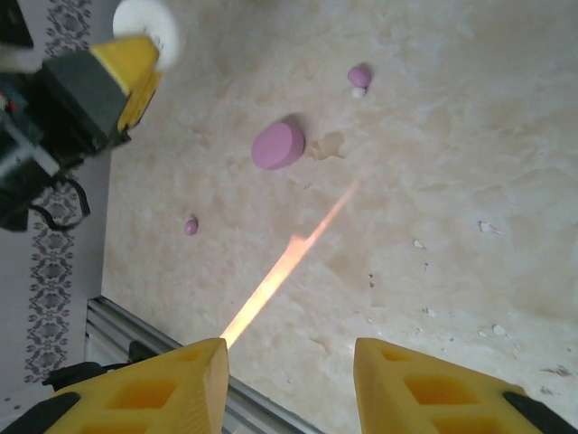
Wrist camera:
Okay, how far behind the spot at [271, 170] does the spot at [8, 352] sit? approx. 0.267 meters
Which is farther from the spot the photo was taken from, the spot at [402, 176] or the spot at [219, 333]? the spot at [219, 333]
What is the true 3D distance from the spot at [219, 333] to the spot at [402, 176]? approx. 0.299 meters
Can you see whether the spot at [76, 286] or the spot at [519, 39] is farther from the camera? the spot at [76, 286]
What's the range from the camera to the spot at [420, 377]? approx. 0.070 meters
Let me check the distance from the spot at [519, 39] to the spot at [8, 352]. approx. 0.875 meters
